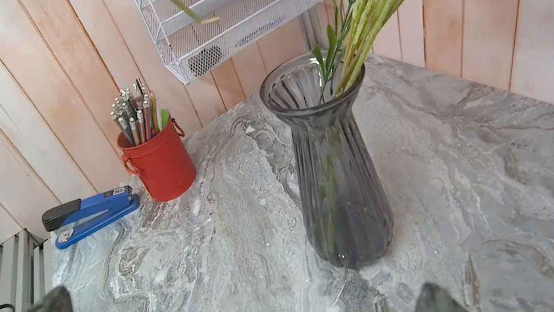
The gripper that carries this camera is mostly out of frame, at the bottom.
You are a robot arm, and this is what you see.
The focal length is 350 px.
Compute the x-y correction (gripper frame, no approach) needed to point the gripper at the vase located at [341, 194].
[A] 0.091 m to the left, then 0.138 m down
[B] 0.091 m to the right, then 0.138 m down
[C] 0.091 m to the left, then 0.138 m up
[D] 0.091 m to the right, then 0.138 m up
[B] 0.091 m to the right, then 0.138 m down
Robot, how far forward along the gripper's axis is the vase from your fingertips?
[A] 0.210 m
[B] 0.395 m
[A] 0.210 m
